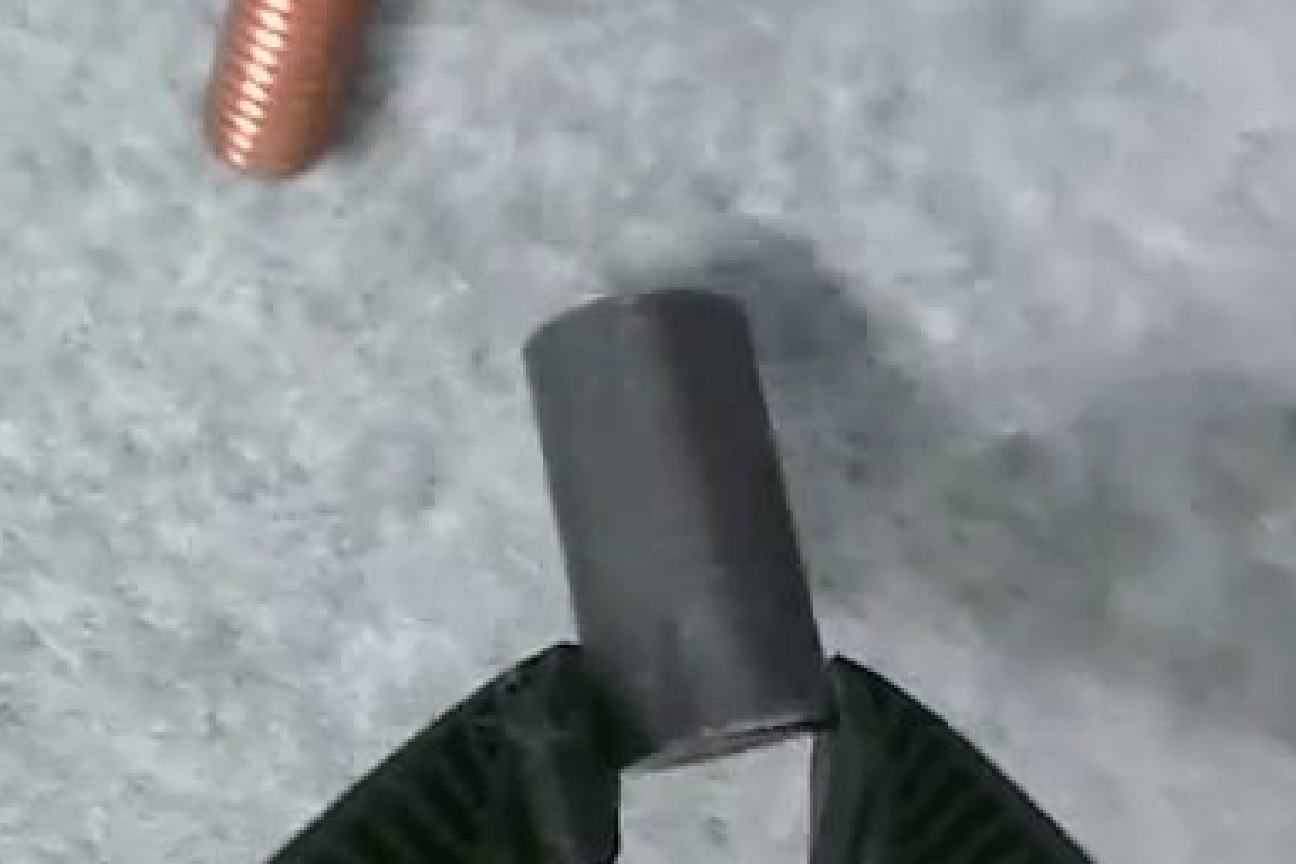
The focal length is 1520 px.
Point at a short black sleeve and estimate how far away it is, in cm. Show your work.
Pixel: (669, 524)
Endpoints: (623, 296), (725, 751)
Apparent span = √((725 - 623)² + (751 - 296)²) = 466 px
True span ≈ 3.5 cm
Distance = focal length · true span / apparent span = 1520 · 3.5 / 466 = 11.4 cm
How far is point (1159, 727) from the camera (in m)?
0.146
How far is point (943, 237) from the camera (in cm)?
12.4
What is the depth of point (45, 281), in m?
0.133
